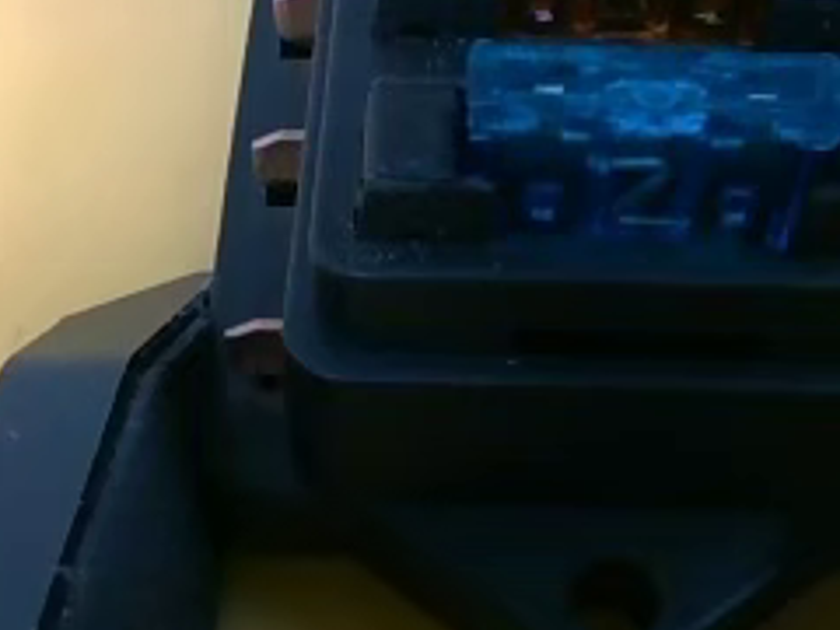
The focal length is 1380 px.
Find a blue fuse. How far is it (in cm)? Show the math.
Location: (603, 138)
Edges: (466, 132), (833, 154)
Size in pixels = √((833 − 466)² + (154 − 132)²) = 368 px
Physical size ≈ 2.0 cm
Depth = focal length × physical size ÷ size in pixels = 1380 × 2.0 ÷ 368 = 7.5 cm
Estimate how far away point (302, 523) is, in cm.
8.3
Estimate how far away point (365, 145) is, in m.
0.08
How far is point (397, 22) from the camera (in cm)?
8.9
